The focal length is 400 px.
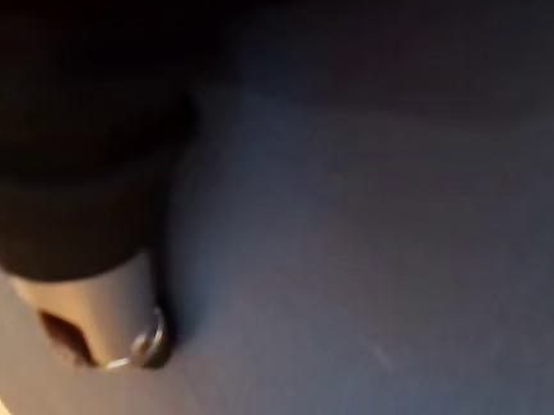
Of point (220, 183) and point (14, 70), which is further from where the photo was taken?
point (220, 183)

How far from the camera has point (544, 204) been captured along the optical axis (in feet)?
0.157

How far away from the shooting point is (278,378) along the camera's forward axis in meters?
0.075

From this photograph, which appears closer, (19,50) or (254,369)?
(19,50)

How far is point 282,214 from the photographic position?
6.7 cm

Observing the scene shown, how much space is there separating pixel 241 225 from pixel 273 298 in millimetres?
14

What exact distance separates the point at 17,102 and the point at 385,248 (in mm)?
55

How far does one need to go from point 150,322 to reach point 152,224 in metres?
0.024

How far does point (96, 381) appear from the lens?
11.4 centimetres

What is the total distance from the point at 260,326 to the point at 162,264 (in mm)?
27

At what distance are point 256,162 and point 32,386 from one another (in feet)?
0.521

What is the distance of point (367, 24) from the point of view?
55mm

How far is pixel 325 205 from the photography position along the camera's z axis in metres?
0.062

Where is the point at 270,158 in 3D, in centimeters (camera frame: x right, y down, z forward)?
(-0.1, -0.8, 6.7)

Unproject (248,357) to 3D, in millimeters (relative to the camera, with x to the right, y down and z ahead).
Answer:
(-6, 30, 78)

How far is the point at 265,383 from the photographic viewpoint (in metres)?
0.077

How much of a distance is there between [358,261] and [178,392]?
6.1 cm

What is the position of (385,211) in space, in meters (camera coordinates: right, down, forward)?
(0.015, 0.001, 0.058)

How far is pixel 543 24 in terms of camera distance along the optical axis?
0.045 metres

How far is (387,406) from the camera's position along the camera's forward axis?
64 mm
